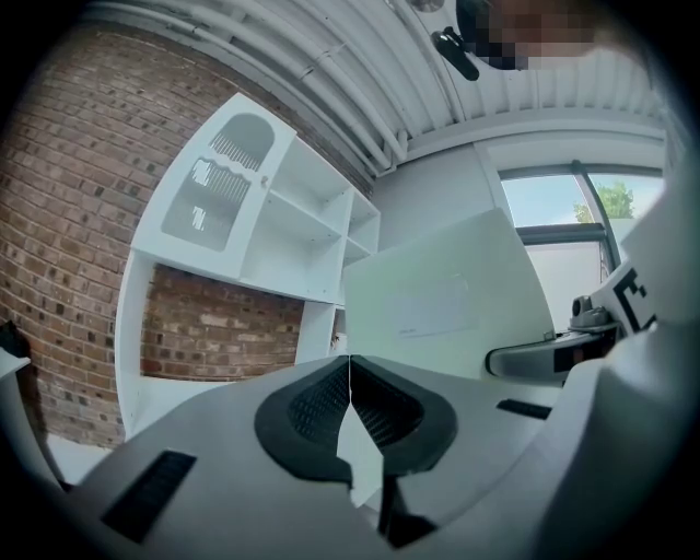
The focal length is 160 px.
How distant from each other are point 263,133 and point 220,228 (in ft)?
1.257

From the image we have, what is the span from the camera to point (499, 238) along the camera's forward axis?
0.138 m

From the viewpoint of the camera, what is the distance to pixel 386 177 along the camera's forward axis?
1.601 m

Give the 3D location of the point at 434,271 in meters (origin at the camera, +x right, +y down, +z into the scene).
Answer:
(0.095, -0.007, 0.174)

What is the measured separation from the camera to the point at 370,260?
0.232 metres

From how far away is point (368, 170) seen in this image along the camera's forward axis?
1.552 m

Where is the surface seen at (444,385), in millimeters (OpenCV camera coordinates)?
(41, 46, 58)

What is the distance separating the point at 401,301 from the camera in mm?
192

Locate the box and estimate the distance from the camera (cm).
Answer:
(448, 306), 15.8 cm

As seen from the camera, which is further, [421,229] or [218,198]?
[421,229]

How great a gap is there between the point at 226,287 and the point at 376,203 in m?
1.481

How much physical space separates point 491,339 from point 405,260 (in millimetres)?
129

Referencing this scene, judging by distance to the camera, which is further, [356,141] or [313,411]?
[356,141]

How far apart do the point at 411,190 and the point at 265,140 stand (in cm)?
128.5

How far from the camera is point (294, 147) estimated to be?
0.618 m

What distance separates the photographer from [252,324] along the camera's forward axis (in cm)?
72.2

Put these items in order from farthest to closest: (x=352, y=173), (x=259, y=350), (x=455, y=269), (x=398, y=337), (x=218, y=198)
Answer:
(x=352, y=173) → (x=259, y=350) → (x=218, y=198) → (x=398, y=337) → (x=455, y=269)

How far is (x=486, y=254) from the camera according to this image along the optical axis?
0.144 m
